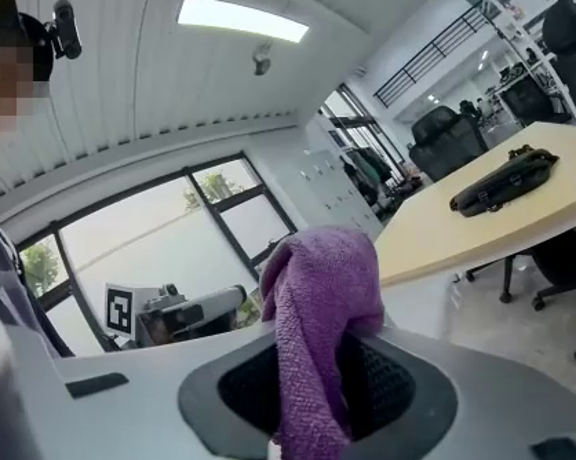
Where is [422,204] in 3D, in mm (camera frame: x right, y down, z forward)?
(745, -140, 1006)

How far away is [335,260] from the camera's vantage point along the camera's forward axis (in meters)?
0.10

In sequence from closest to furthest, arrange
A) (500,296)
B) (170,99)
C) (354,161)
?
(500,296) → (170,99) → (354,161)

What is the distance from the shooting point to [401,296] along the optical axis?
1.77m

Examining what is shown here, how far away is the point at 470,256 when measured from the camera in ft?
1.33

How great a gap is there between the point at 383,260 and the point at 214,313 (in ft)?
2.30

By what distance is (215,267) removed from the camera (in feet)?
8.46

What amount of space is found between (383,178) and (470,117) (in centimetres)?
280.2

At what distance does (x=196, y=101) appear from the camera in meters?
2.16

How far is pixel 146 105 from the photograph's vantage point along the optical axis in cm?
178.7

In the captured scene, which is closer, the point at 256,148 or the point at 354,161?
the point at 256,148

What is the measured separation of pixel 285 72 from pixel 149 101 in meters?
1.77

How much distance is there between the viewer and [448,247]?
48.9 cm

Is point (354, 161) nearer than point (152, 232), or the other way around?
point (152, 232)

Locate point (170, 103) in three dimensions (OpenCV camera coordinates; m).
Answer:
(-1.331, -1.341, 1.968)

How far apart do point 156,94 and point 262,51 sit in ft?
4.07

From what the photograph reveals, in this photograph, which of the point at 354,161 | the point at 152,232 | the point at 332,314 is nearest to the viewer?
the point at 332,314

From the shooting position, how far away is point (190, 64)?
165.6 cm

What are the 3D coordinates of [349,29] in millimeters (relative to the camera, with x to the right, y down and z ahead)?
(707, -2673, 2012)

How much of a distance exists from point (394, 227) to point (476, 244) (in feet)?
2.11

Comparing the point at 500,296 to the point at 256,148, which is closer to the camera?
the point at 500,296

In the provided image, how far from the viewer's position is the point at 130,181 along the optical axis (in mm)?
2268

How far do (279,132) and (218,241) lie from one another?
82.16 inches
